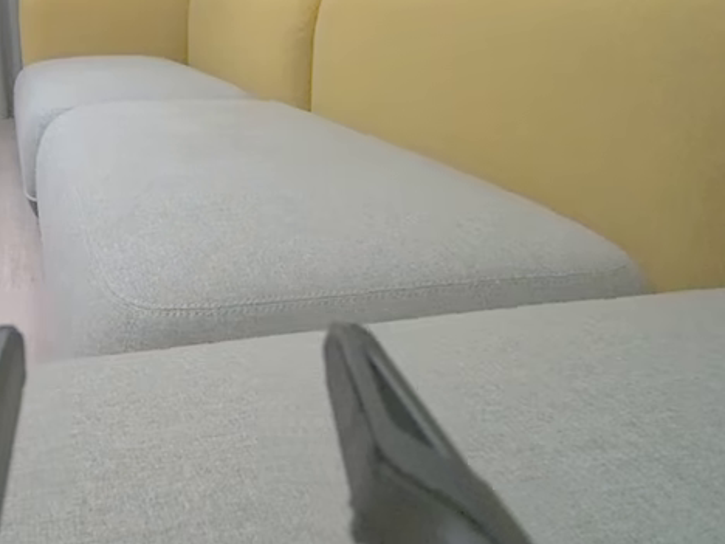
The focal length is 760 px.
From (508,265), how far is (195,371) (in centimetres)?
42.1

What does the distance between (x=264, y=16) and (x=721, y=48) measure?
134.2 centimetres

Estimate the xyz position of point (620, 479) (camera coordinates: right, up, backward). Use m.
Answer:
(0.108, -0.090, -0.358)

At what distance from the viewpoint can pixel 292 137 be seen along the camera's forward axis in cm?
117.6

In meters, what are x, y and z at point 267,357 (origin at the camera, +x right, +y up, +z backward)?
(-0.057, -0.052, -0.460)

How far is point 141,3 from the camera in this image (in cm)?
261.6

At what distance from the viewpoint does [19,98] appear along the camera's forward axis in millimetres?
2195

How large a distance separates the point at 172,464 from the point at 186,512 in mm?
36

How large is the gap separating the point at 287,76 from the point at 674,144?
1122 millimetres

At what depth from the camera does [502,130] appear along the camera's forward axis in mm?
1111

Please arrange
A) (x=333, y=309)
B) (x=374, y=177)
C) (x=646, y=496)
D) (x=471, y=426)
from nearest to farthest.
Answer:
(x=646, y=496) → (x=471, y=426) → (x=333, y=309) → (x=374, y=177)

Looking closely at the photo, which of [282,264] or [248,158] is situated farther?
[248,158]

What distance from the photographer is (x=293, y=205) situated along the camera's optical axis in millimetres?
820

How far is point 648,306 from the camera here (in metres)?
0.61

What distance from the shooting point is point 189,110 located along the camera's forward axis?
135.3 centimetres

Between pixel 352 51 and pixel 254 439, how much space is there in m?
1.30

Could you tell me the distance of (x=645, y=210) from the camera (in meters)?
0.90

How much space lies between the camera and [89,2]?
2564mm

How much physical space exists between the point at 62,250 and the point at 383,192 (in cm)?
38.2

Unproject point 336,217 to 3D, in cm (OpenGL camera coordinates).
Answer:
(-2.7, 5.6, -79.7)

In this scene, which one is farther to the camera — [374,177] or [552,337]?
[374,177]

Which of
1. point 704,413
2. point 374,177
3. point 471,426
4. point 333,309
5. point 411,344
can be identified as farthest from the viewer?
point 374,177

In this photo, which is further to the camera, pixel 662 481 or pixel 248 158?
pixel 248 158
